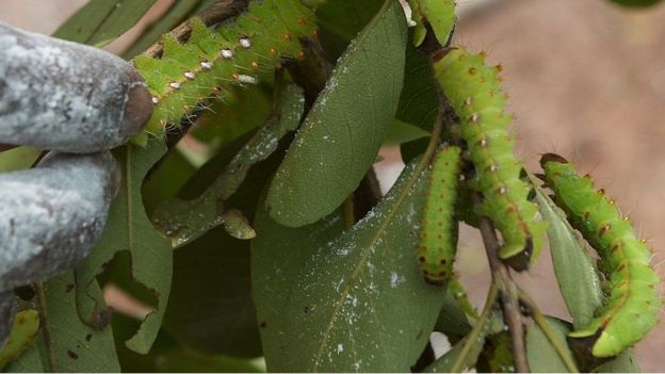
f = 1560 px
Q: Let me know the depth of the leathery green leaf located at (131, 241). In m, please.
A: 0.435 m from the camera.
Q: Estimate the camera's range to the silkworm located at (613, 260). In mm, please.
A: Depth: 456 mm.
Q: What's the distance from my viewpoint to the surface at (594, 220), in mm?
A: That's 460 mm.
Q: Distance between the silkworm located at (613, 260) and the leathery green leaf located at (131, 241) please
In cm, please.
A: The distance is about 14.0 cm.
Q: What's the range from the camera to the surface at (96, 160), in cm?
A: The depth is 39.7 cm.
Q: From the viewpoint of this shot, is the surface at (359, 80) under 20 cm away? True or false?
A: false
